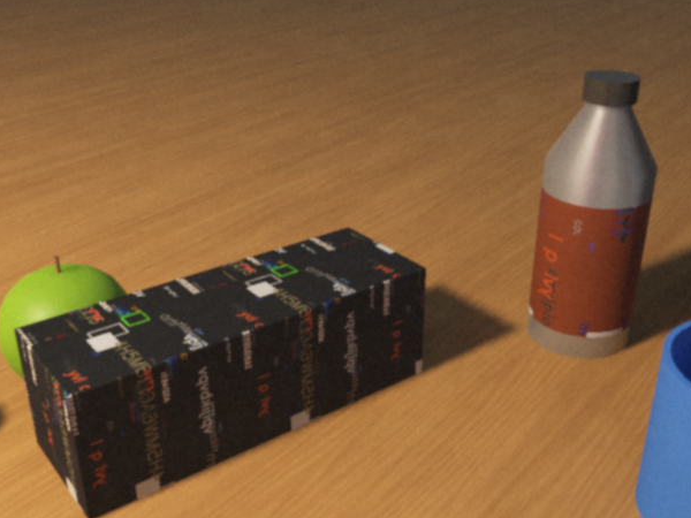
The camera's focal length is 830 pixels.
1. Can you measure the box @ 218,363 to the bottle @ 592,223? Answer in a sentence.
Going straight from the box @ 218,363 to the bottle @ 592,223 covers 22.1 cm.
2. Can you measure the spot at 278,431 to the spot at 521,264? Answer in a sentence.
Going straight from the spot at 278,431 to the spot at 521,264 covers 26.3 cm.
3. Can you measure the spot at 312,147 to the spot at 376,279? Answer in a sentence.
Going straight from the spot at 312,147 to the spot at 376,279 covers 44.1 cm.
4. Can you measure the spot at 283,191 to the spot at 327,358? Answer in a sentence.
Going straight from the spot at 283,191 to the spot at 327,358 covers 33.9 cm.
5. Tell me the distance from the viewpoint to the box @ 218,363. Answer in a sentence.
The depth of the box @ 218,363 is 39.2 cm.
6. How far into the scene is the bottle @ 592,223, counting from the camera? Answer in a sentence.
In this image, the depth of the bottle @ 592,223 is roughly 46.4 cm.
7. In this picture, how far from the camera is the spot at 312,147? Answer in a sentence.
The distance from the camera to the spot at 312,147 is 86.4 cm.
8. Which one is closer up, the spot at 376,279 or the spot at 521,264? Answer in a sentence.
Of the spot at 376,279 and the spot at 521,264, the camera is closer to the spot at 376,279.
